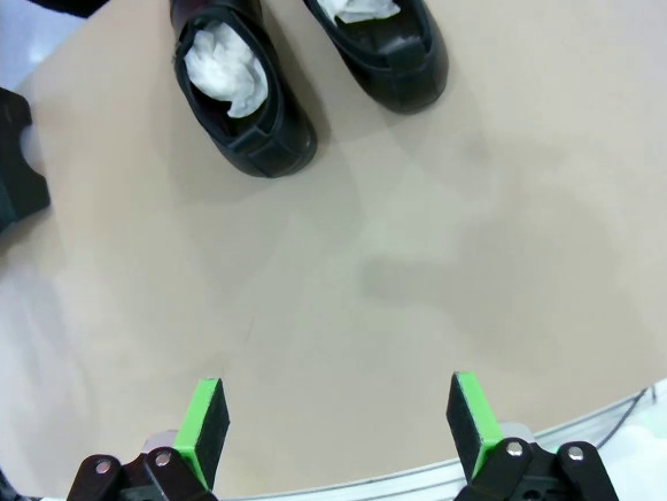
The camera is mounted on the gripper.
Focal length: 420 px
which of point x=8, y=274 and point x=168, y=306 does the camera see from farther away
point x=8, y=274

which of point x=52, y=285 and point x=433, y=139 does the camera see from farther away
point x=52, y=285

which of point x=194, y=208 and point x=512, y=340 does the camera see from farther away
point x=194, y=208

From the camera, how far is point x=355, y=297? (Unit: centimeters)
35.4 centimeters

what's the real distance point x=168, y=306 to point x=194, y=208
(Unit: centimeters)
10.4 centimeters

What's the as-the-crow-flies distance from point x=52, y=285 to point x=355, y=297? (Unit: centimeters)
37.9 centimeters

Estimate the real-world distance between point x=433, y=139 and point x=512, y=340. (Unit: centimeters)
18.1 centimeters

